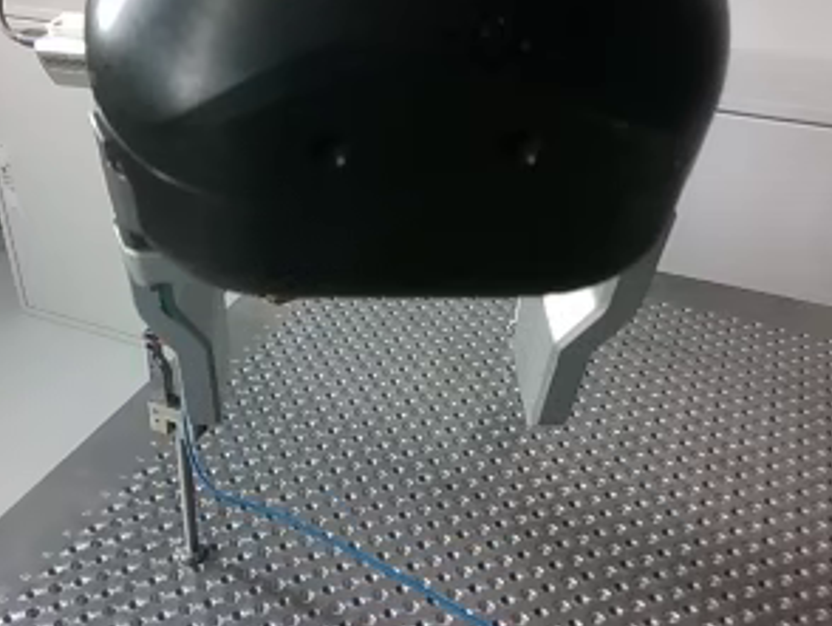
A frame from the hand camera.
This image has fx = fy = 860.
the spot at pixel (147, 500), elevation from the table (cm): 0.0
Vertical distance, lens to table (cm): 41.7
